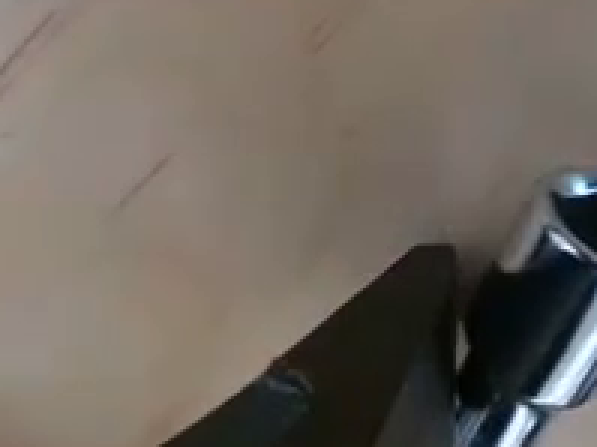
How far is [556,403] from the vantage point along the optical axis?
0.101 metres

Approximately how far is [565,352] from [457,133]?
0.025m

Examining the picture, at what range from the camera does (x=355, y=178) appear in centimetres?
9.2

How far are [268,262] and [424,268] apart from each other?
1.5cm

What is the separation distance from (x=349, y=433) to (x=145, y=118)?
3.9 cm

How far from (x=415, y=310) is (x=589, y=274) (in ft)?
0.056

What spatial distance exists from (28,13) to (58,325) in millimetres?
35

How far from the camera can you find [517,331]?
0.317ft

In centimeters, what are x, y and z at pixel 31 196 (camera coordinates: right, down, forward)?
(-2.5, -0.3, 9.9)

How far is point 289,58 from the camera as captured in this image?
0.284 ft

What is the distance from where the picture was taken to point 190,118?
91 mm

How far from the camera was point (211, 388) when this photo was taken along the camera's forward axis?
110mm

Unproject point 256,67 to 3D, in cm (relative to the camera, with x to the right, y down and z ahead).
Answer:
(-0.3, -1.4, 8.8)

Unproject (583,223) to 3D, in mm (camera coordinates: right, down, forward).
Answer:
(27, 0, 89)

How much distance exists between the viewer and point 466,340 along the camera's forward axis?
10.2 centimetres

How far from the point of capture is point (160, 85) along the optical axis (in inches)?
3.55

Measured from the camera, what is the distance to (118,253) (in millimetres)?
101
